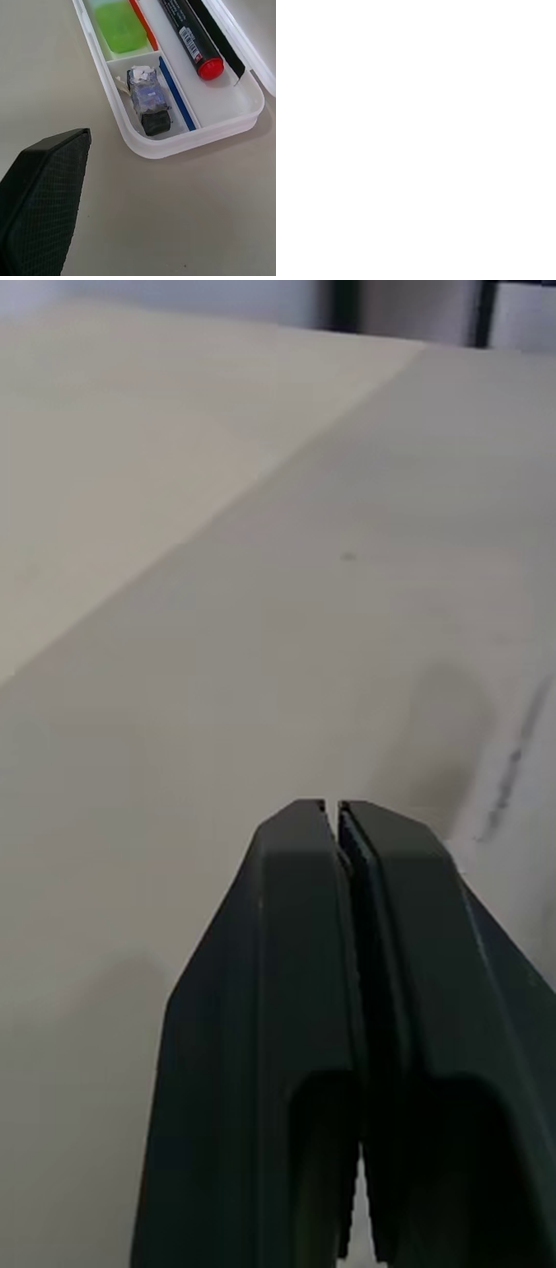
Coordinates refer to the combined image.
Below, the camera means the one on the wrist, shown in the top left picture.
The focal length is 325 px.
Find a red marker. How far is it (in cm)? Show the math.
Position in the image: (182, 16)
Edges: (170, 23), (193, 11)
Size in pixels = sqrt((193 - 170)**2 + (23 - 11)**2) = 26 px
Actual size ~ 1.8 cm
Depth = focal length * actual size / size in pixels = 325 * 1.8 / 26 = 22.5 cm
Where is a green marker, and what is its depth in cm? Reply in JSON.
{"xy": [107, 6], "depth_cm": 22.1}
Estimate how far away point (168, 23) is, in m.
0.241
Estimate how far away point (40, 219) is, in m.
0.066
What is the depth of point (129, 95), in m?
0.201
